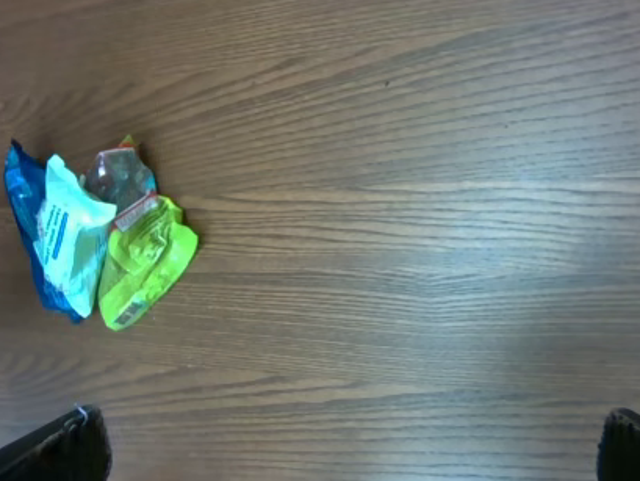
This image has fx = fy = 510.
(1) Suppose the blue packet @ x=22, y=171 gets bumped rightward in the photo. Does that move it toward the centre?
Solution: yes
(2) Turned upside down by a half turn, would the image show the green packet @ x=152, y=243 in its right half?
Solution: yes
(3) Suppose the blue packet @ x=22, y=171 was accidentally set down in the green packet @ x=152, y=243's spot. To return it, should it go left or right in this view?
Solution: left
